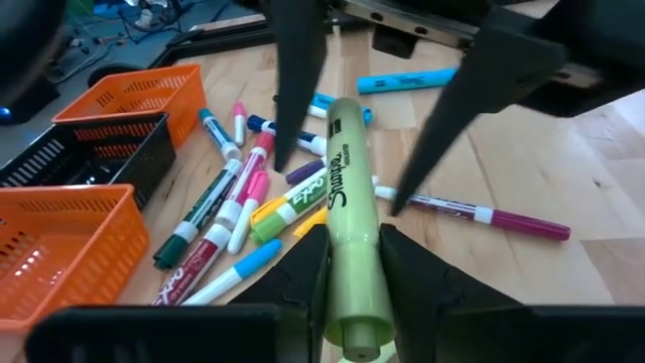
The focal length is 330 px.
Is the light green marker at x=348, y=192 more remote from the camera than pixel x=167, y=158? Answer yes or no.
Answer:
no
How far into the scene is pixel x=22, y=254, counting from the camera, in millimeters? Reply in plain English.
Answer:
From the viewpoint of this photo, pixel x=22, y=254 is 297 millimeters away.
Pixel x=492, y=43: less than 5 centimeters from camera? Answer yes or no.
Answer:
no
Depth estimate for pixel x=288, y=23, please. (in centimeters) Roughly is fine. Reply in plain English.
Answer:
Pixel x=288, y=23 is at a depth of 12 centimeters.
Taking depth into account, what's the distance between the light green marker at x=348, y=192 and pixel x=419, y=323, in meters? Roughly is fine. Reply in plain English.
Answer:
The distance separating the light green marker at x=348, y=192 and pixel x=419, y=323 is roughly 0.05 meters.
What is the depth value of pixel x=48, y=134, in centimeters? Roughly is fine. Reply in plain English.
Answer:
The z-distance from the camera to pixel x=48, y=134 is 36 centimeters.
